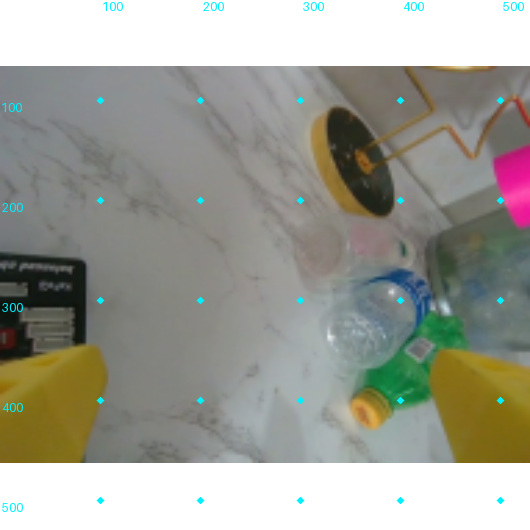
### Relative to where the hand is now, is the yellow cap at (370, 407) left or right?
right

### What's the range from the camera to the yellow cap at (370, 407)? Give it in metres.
0.275 m

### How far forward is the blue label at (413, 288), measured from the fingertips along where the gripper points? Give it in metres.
0.193 m

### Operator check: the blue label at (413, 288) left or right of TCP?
right

